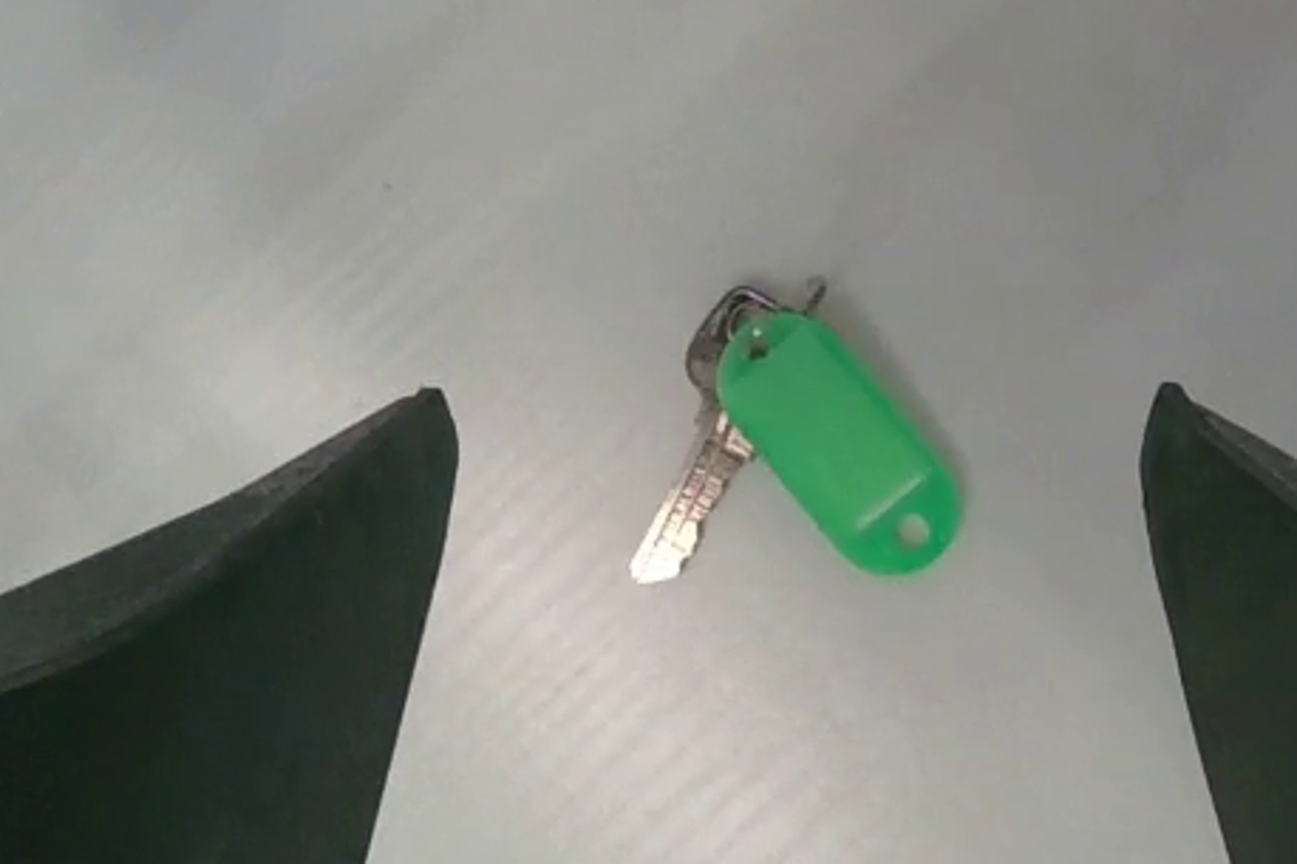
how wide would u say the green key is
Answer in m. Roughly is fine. 0.02m
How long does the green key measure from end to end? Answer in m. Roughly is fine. 0.05m
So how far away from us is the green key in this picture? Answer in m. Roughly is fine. 0.19m
